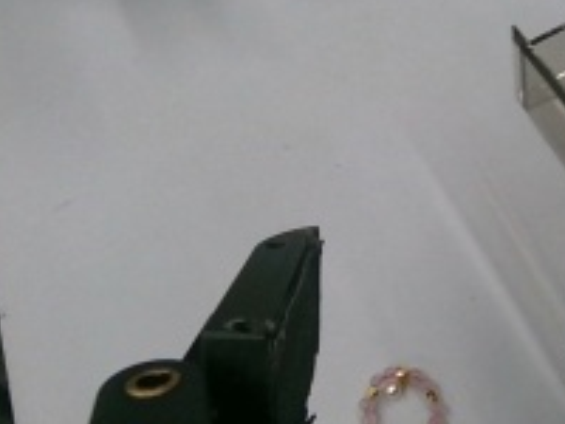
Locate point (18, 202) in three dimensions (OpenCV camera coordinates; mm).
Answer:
(-102, -4, 263)

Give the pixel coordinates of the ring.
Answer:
[402,414]

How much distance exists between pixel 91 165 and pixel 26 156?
3.2 centimetres

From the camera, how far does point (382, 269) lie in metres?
0.20

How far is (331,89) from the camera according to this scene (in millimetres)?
245

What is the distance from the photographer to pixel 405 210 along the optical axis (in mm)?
208

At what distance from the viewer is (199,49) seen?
0.28 m

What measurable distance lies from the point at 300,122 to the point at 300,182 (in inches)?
1.09

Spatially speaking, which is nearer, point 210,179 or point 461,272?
point 461,272

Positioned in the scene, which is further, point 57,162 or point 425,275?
point 57,162

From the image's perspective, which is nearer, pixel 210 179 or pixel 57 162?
pixel 210 179

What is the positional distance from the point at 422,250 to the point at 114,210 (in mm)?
119

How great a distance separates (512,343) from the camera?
17.4cm

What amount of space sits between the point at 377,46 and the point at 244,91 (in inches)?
2.26

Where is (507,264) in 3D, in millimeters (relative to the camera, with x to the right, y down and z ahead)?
(71, 17, 187)

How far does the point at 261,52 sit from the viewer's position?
0.879 feet

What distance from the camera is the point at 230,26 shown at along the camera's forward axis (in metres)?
0.28

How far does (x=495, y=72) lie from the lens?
0.740 feet
